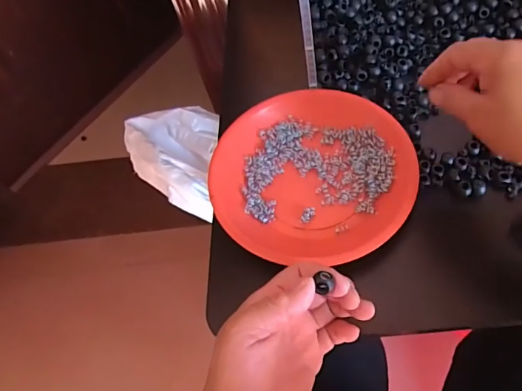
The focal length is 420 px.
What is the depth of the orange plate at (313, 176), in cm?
41.9
